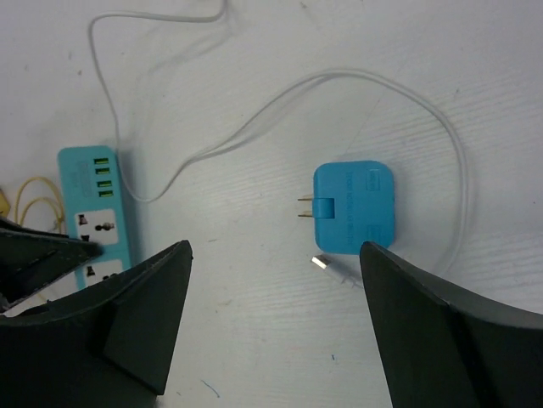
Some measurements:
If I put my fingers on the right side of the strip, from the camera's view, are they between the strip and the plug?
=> yes
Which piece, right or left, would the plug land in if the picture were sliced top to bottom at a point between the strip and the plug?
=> right
